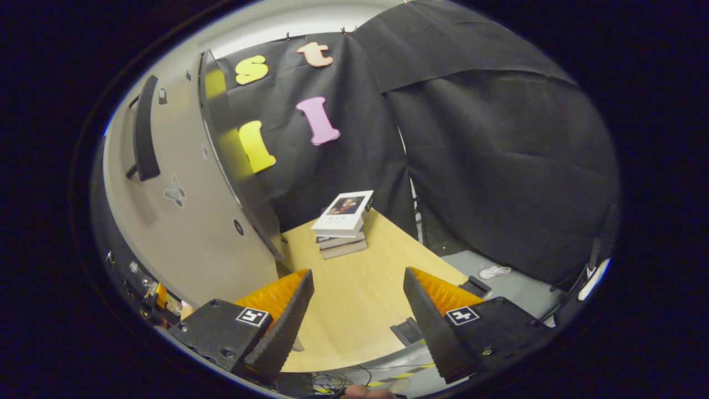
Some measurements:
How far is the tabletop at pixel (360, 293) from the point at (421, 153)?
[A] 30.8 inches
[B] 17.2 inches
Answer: A
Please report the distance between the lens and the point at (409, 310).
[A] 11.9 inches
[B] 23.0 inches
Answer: A
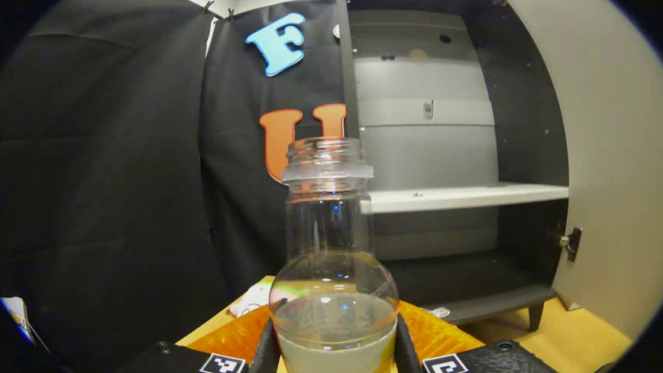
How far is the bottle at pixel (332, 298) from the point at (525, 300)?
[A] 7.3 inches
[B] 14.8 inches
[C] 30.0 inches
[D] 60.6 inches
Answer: B
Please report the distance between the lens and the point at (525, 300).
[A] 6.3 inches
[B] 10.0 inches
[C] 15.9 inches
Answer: B
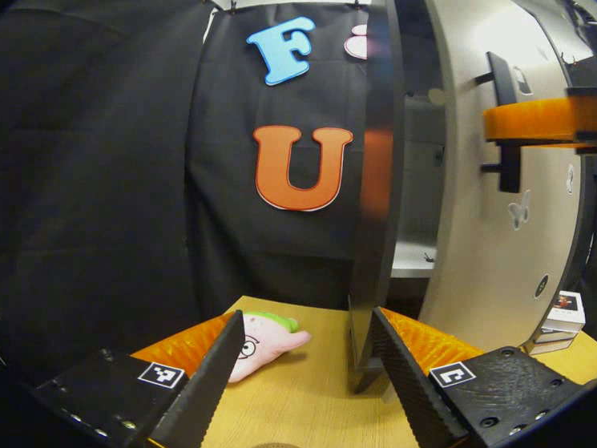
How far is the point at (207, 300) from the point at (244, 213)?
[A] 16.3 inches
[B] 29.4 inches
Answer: A
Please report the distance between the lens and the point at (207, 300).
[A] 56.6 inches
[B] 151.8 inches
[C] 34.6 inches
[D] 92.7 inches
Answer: C
